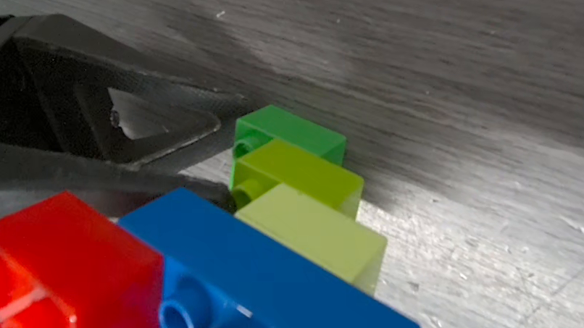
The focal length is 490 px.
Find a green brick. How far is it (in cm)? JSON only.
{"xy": [330, 240], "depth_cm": 11.2}
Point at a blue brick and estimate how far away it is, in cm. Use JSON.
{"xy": [262, 303], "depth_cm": 8.8}
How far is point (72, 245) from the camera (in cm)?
9.4
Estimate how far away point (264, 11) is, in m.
0.17
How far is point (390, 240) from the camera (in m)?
0.16
